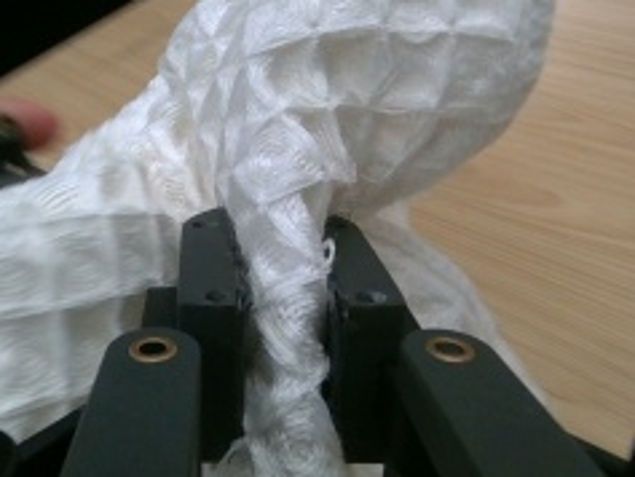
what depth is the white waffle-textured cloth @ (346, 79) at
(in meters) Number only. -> 0.094
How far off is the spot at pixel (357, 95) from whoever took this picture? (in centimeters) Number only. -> 9.5
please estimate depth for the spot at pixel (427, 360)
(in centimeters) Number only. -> 7.2
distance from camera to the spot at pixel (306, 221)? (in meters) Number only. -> 0.090
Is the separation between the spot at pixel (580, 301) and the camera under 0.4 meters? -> Yes
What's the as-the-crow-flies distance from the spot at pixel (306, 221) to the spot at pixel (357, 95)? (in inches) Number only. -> 0.9
